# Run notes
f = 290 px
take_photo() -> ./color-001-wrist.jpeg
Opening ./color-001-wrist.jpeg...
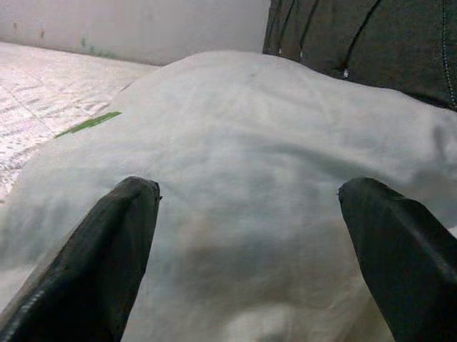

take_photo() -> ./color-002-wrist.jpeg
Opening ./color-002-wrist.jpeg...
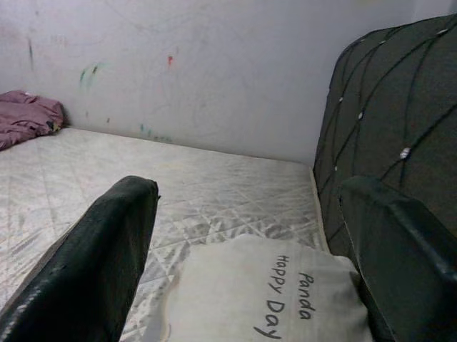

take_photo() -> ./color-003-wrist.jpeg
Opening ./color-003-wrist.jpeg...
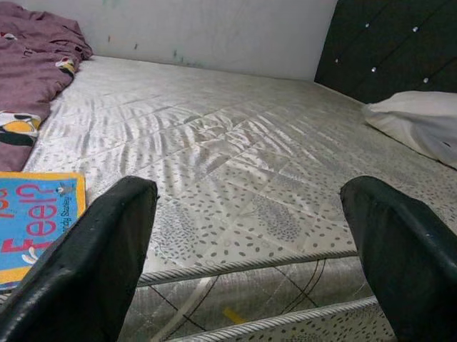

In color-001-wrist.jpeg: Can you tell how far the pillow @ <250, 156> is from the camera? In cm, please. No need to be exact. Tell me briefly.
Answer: It's about 16 cm away.
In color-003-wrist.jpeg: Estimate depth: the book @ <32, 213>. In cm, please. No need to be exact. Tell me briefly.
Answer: I'd say 32 cm.
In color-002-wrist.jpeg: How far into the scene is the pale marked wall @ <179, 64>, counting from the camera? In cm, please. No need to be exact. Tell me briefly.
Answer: It's 124 cm away.
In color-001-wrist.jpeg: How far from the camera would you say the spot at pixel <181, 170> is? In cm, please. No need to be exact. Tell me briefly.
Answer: It's 16 cm away.
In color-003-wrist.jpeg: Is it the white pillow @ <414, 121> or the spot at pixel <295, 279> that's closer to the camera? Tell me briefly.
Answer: The spot at pixel <295, 279> is closer to the camera.
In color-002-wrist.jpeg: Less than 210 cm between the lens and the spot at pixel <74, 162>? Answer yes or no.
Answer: yes
